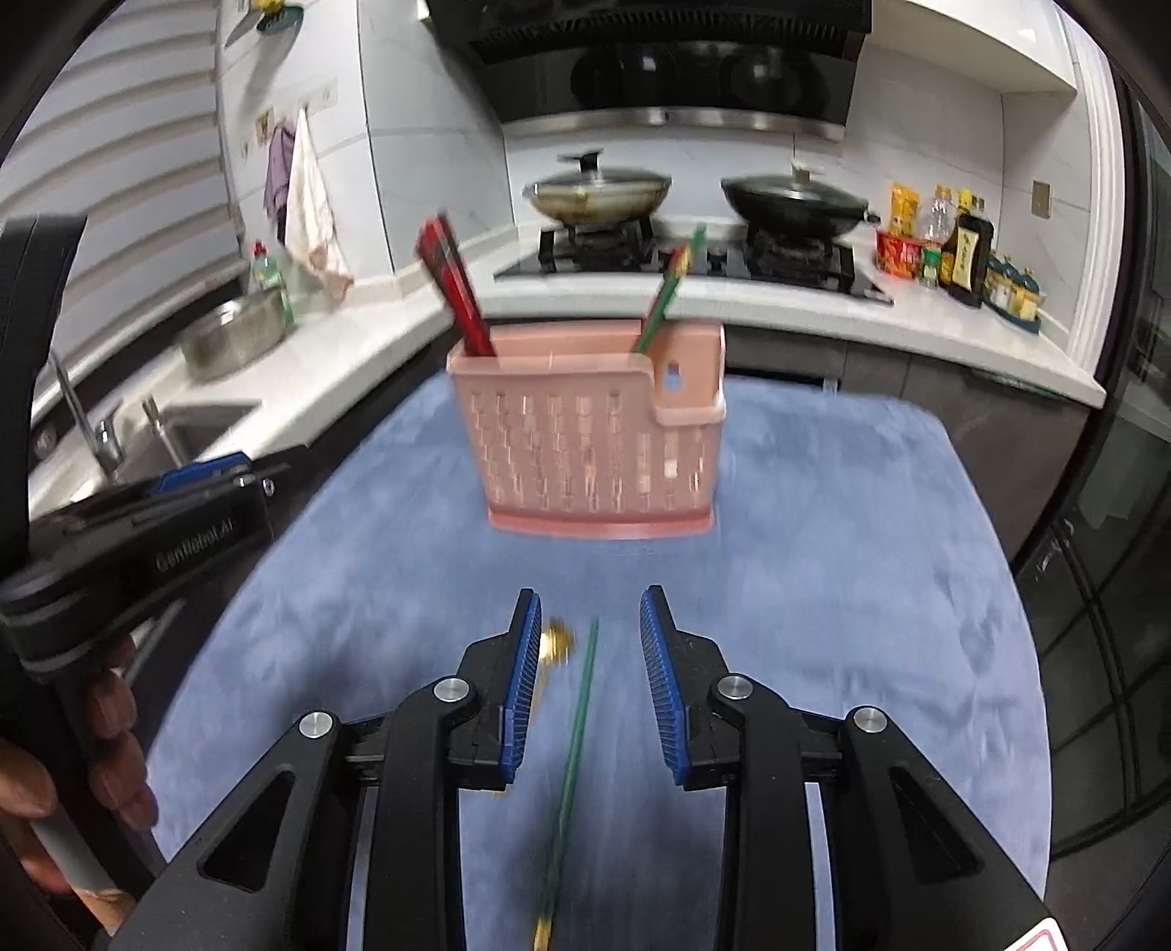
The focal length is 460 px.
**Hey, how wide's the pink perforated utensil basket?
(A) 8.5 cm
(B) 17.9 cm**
(B) 17.9 cm

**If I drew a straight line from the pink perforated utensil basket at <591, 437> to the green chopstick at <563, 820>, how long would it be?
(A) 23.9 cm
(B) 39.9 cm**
(A) 23.9 cm

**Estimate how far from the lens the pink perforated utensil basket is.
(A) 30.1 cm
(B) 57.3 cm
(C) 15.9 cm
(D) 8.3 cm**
(A) 30.1 cm

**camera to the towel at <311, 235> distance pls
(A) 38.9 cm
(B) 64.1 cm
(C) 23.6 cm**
(B) 64.1 cm

